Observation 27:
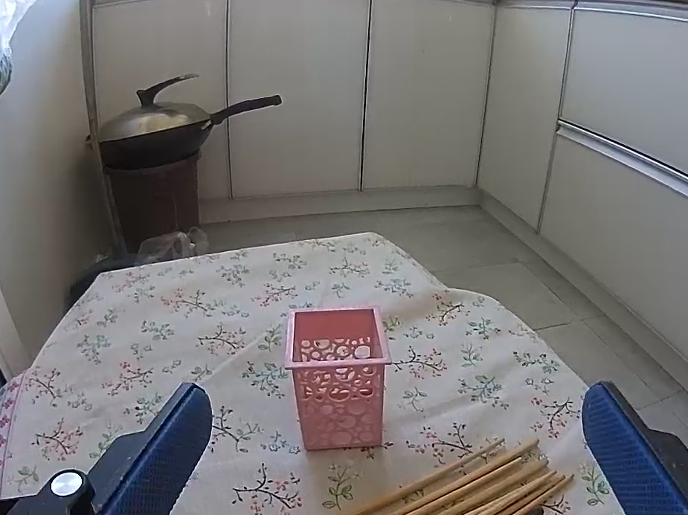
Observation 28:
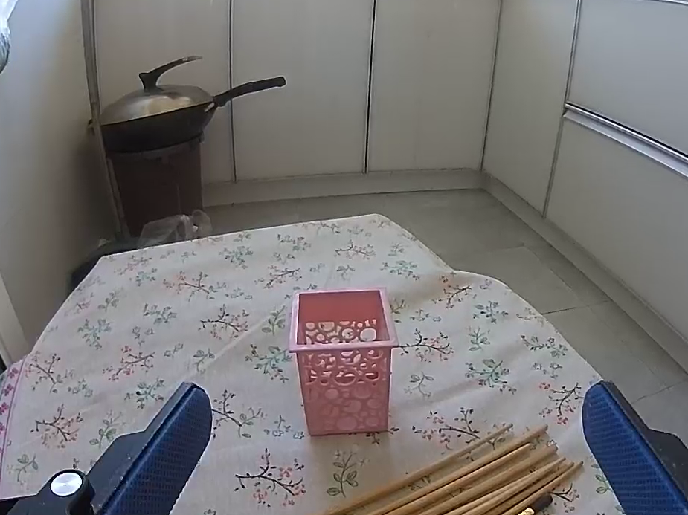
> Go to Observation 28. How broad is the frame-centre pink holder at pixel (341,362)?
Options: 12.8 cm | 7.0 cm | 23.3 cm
7.0 cm
